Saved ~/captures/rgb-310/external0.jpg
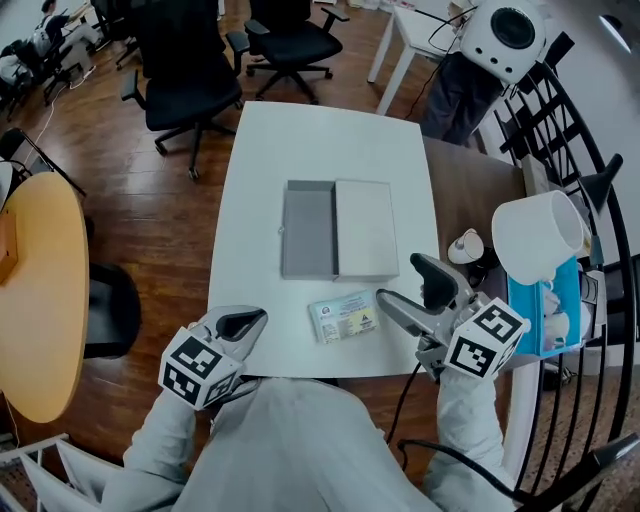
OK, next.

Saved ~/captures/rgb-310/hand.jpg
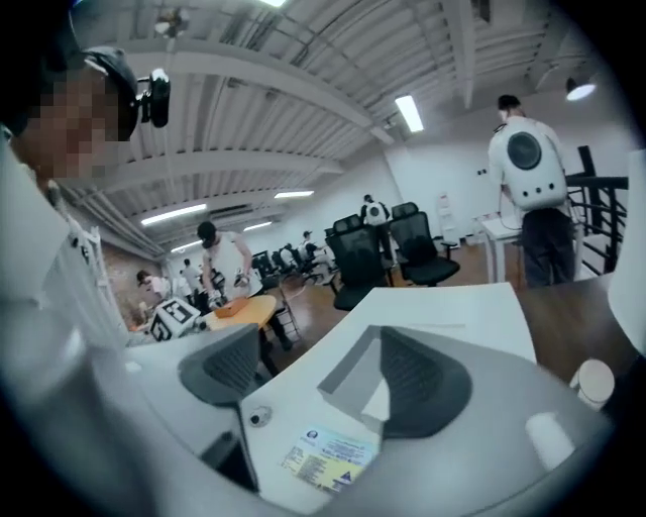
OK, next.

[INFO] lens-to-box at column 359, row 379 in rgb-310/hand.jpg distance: 1.0 ft
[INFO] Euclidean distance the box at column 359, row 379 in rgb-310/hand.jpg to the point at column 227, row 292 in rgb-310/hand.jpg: 4.8 ft
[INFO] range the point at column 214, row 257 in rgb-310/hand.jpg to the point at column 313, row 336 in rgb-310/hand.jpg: 4.7 ft
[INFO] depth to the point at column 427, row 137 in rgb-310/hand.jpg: 7.5 ft
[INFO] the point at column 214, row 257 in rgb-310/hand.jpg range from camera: 4.2 ft
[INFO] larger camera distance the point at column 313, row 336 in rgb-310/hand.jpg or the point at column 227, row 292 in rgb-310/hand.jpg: the point at column 313, row 336 in rgb-310/hand.jpg
